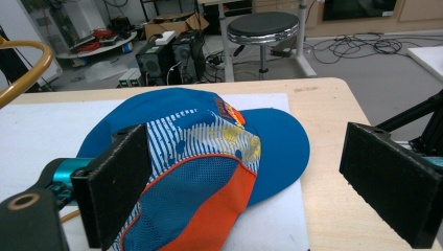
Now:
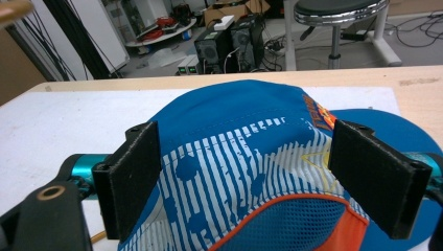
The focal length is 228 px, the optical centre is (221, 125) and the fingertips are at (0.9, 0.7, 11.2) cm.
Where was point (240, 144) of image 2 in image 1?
[169, 124]
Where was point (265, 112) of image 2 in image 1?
[185, 106]
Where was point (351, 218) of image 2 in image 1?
[243, 171]
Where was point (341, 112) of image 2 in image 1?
[250, 110]
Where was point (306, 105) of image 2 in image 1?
[216, 103]
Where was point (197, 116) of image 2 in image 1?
[141, 113]
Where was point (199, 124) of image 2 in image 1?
[142, 115]
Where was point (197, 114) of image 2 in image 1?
[141, 111]
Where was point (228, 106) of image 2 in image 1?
[162, 105]
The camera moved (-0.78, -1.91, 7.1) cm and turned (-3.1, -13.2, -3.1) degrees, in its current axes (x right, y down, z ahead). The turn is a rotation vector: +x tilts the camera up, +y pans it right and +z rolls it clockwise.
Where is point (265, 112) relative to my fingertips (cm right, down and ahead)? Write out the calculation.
Match in image 1: (185, 106)
Lens distortion: small
Without the rotation = (185, 106) rotated by (3.1, 13.2, 3.1) degrees = (239, 93)
Shift in x = 239 - 265 = -26 px
Pixels from centre = 239 - 221 = 18 px
Depth = (focal length × move right - pixels from centre × move ahead) / shift = (228 × (-0.78) - 18 × 7.1) / (-26) = (-177.84 - 127.8) / (-26) = -305.64 / (-26) = 11.8 cm
Right of the camera = (x - centre x) × depth / focal length = (265 - 221) × 11.8 / 228 = 2.3 cm
Down from the camera = (y - centre y) × depth / focal length = (112 - 125) × 11.8 / 228 = -0.7 cm
Offset = (right, down, depth) - fingertips = (2.3, -0.7, 11.8) - (0.9, 0.7, 11.2) = (1.4, -1.4, 0.6) cm
Between the fingers? maybe
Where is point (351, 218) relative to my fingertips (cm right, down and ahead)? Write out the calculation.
Match in image 1: (243, 171)
Lens distortion: small
Without the rotation = (243, 171) rotated by (3.1, 13.2, 3.1) degrees = (295, 163)
Shift in x = 295 - 351 = -56 px
Pixels from centre = 295 - 221 = 74 px
Depth = (focal length × move right - pixels from centre × move ahead) / shift = (228 × (-0.78) - 74 × 7.1) / (-56) = (-177.84 - 525.4) / (-56) = -703.24 / (-56) = 12.6 cm
Right of the camera = (x - centre x) × depth / focal length = (351 - 221) × 12.6 / 228 = 7.2 cm
Down from the camera = (y - centre y) × depth / focal length = (218 - 125) × 12.6 / 228 = 5.1 cm
Offset = (right, down, depth) - fingertips = (7.2, 5.1, 12.6) - (0.9, 0.7, 11.2) = (6.3, 4.4, 1.4) cm
Between the fingers? no
